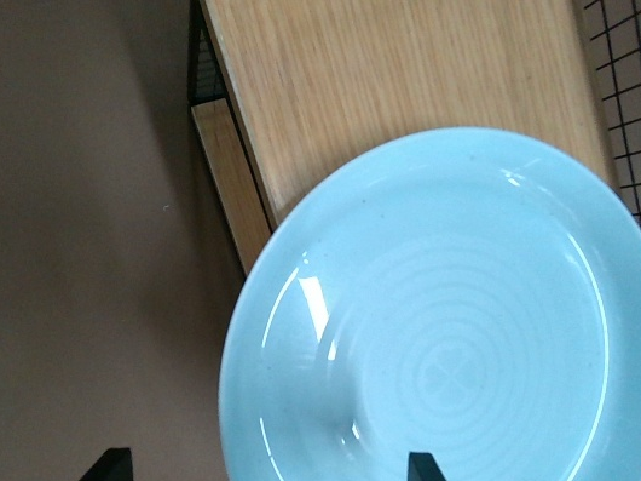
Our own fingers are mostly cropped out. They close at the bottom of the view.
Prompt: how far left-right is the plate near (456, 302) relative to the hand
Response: right by 7.0 cm

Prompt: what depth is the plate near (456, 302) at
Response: 18.1 cm

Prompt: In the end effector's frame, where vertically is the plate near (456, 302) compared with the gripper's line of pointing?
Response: up by 5.4 cm

